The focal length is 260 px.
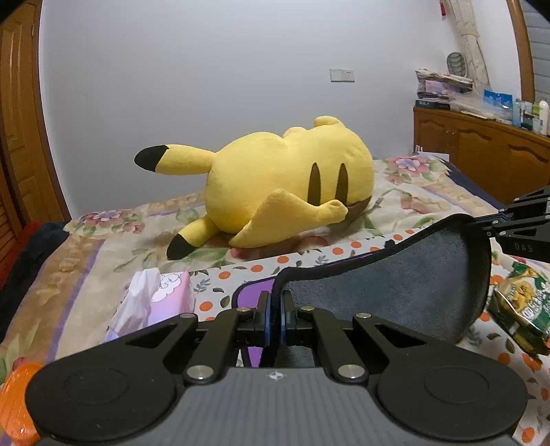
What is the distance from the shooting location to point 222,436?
38 mm

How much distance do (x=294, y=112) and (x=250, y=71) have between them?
383mm

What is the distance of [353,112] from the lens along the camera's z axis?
1.52 meters

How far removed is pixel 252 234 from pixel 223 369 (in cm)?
41.2

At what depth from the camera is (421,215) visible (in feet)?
1.89

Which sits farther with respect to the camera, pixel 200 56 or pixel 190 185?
pixel 190 185

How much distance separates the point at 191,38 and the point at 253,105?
1.953 ft

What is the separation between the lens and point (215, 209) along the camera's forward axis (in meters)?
0.51

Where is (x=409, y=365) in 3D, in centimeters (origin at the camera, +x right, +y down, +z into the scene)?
(3.7, 3.6, 5.8)

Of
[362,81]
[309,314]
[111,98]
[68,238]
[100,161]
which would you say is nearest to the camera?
[309,314]

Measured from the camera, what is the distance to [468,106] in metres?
1.06

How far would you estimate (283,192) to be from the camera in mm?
420

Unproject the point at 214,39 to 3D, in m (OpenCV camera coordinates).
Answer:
(-0.369, -1.166, 1.138)

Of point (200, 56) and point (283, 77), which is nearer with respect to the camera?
point (200, 56)

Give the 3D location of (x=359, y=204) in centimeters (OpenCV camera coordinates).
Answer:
(18.0, -7.3, 54.5)

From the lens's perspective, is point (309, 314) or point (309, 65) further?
point (309, 65)

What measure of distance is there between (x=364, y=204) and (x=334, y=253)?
165 mm

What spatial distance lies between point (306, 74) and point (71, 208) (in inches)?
72.71

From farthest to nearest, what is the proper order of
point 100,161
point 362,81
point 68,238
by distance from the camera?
1. point 362,81
2. point 100,161
3. point 68,238

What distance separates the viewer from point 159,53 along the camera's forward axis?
1.10 m

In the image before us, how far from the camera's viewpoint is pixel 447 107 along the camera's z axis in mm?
1257

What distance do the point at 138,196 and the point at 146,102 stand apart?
0.62 metres

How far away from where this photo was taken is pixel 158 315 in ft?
0.89
